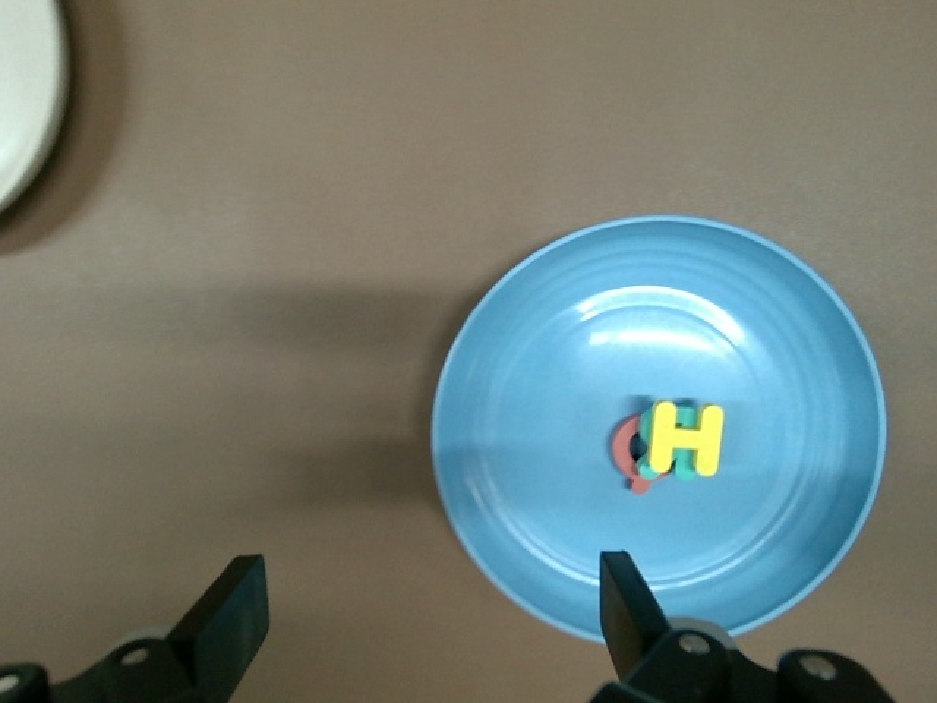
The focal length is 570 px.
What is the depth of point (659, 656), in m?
0.10
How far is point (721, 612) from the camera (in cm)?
26.2
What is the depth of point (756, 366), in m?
0.26
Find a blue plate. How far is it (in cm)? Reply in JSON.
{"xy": [791, 339], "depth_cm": 25.6}
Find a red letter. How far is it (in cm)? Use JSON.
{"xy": [625, 457], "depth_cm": 26.6}
